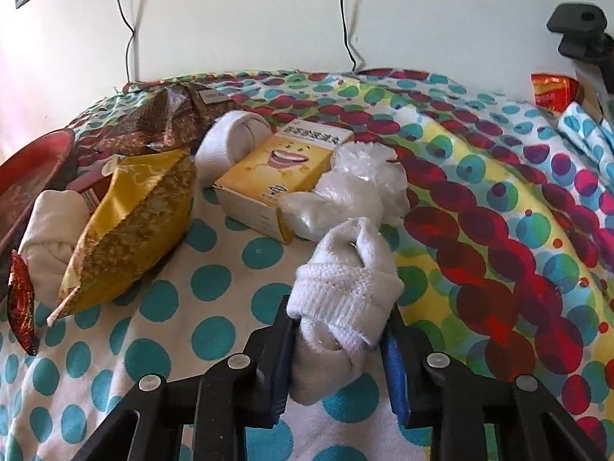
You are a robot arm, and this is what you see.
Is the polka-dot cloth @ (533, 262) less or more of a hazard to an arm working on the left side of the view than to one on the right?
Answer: less
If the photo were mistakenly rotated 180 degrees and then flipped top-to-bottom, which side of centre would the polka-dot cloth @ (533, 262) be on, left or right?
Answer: left
